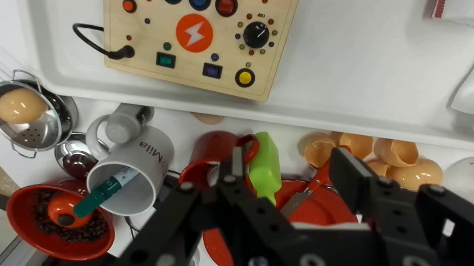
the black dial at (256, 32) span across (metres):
0.027
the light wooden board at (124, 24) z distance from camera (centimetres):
28.8
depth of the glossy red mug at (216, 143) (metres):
0.348
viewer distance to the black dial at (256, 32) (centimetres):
27.7
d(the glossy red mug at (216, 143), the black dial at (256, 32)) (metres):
0.144
